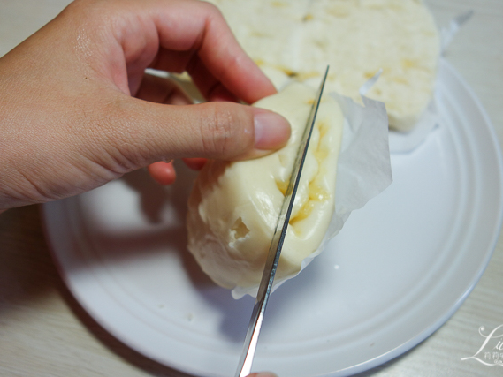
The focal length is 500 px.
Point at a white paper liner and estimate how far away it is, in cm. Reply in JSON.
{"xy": [352, 169], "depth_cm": 18.4}
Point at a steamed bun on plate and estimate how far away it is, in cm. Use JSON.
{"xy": [342, 41], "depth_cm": 26.6}
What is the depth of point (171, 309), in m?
0.20
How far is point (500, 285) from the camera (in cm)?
21.0
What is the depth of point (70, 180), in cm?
16.8
